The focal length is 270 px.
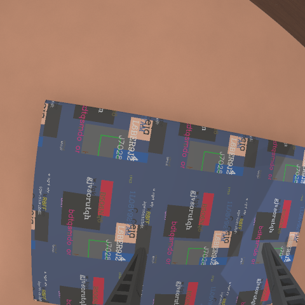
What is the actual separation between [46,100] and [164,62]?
3.58 inches

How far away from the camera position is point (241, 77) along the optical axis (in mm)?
205

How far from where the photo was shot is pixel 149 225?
0.186m

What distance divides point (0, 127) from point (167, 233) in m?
0.147

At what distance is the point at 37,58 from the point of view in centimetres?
18.1

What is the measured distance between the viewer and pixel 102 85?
0.189 m

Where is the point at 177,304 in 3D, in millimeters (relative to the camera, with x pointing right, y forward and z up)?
(17, 192, -123)

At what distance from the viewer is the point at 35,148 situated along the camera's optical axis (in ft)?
0.604

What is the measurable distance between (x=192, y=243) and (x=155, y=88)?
119 millimetres

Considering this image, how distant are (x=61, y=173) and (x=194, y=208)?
0.097 meters

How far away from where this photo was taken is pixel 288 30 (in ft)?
3.713

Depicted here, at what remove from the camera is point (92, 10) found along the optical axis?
0.185 m

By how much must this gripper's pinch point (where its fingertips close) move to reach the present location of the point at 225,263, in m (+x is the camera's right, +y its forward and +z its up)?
(0.031, 0.066, -0.038)

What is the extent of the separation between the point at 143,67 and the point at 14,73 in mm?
99

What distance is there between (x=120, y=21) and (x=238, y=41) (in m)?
0.098

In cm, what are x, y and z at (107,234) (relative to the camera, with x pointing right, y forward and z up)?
(-3.3, 18.2, -5.8)

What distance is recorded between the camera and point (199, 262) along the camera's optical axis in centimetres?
19.3

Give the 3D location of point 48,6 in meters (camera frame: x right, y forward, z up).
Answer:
(-0.086, 0.179, 0.113)

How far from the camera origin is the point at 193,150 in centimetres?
18.8
